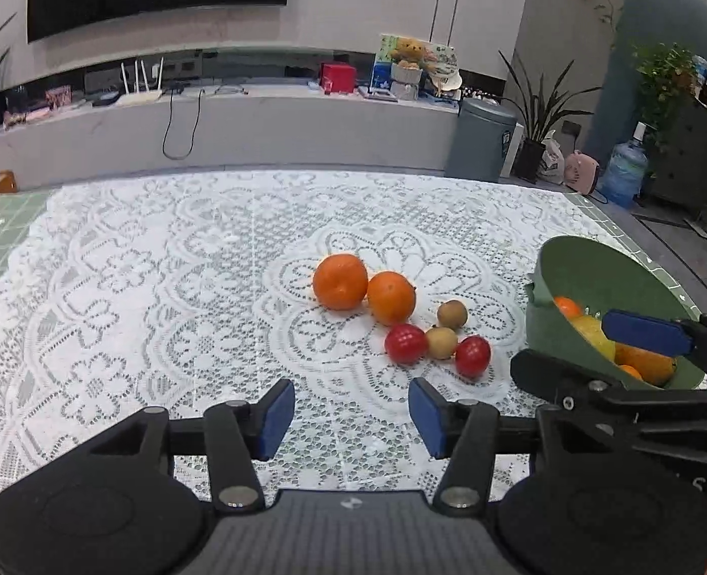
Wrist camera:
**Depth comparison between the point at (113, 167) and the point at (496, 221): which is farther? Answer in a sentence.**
Given the point at (113, 167) and the point at (496, 221), the farther one from the lens is the point at (113, 167).

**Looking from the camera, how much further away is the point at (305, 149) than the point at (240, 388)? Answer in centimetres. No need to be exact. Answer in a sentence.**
With the point at (240, 388) set to zero depth, the point at (305, 149) sits at 126 cm.

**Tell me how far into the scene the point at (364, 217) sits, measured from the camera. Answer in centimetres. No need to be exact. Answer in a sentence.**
The depth of the point at (364, 217) is 45 cm.

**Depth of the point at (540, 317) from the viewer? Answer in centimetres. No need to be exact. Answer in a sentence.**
The point at (540, 317) lies at roughly 26 cm from the camera.

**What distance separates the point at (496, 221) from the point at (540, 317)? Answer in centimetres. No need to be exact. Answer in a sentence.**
The point at (496, 221) and the point at (540, 317) are 28 cm apart.

